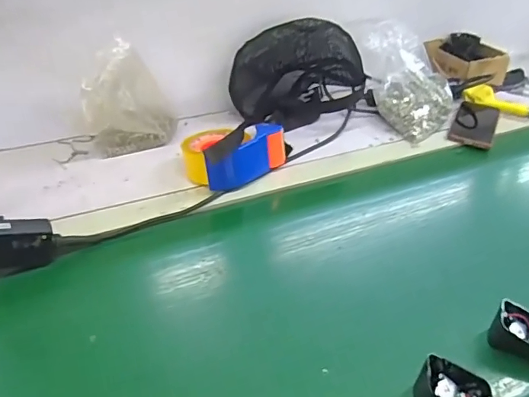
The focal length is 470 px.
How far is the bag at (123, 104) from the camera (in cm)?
77.3
